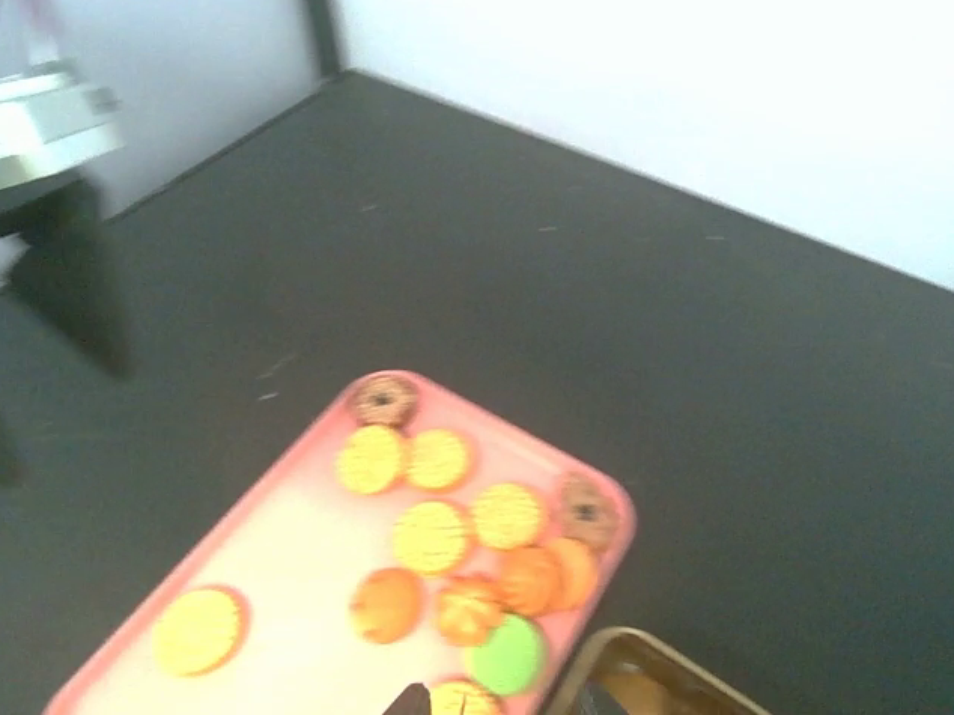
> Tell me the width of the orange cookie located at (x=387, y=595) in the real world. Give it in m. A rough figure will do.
0.04 meters
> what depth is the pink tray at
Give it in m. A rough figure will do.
0.41 meters
